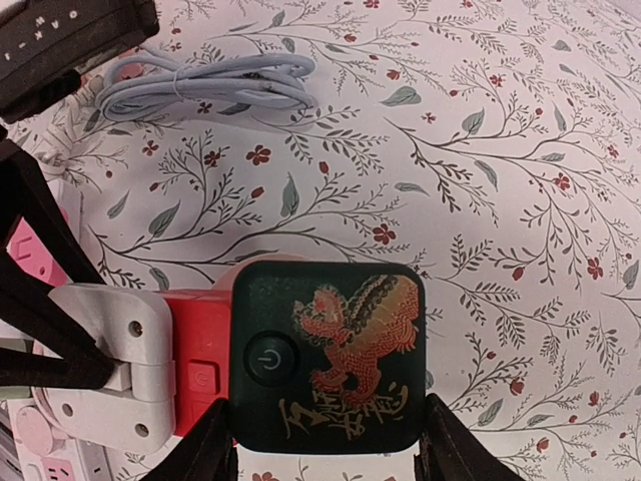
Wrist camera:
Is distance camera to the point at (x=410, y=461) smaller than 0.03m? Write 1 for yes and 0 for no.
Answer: 0
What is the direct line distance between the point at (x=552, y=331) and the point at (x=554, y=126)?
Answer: 0.176m
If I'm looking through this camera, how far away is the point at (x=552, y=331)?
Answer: 0.203m
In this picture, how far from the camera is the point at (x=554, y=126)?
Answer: 0.244m
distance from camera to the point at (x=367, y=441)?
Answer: 0.079m
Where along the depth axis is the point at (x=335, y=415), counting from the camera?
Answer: 0.080m
